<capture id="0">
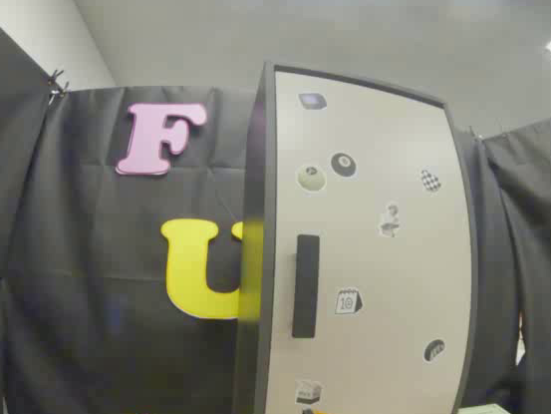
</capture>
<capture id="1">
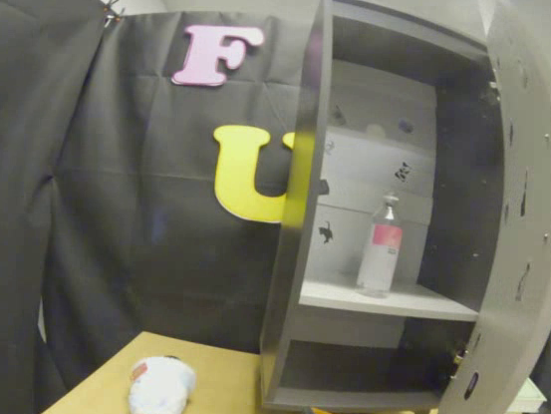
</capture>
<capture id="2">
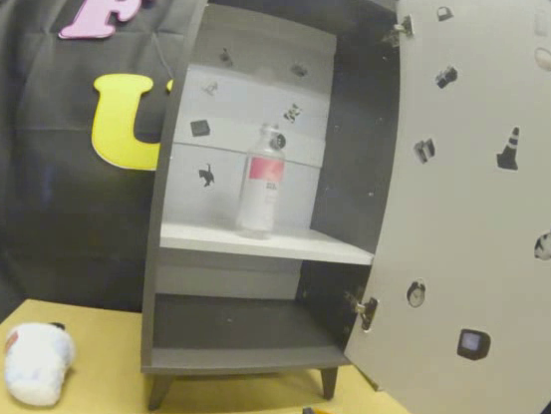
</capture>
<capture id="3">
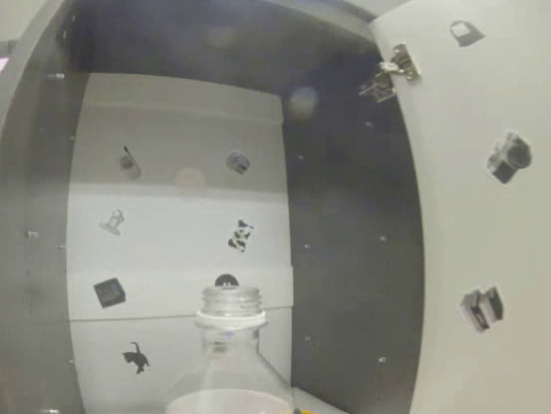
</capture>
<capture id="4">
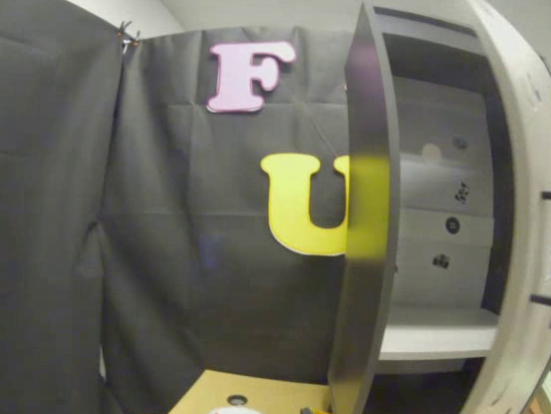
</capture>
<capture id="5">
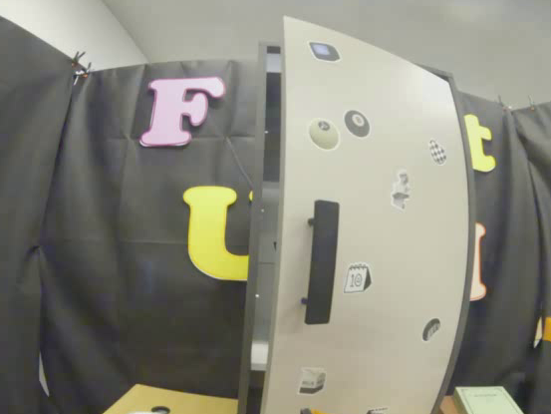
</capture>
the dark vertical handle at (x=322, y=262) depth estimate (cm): 35.8
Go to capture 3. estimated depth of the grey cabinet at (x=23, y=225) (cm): 17.8
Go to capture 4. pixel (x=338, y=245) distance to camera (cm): 87.0
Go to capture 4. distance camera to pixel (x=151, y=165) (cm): 91.0
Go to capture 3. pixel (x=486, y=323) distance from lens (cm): 22.7
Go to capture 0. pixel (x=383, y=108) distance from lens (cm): 56.0
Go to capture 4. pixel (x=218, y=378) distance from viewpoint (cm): 80.8
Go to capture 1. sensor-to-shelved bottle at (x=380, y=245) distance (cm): 52.0
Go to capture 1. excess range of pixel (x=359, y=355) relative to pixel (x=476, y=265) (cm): 14.0
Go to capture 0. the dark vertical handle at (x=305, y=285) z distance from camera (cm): 42.0
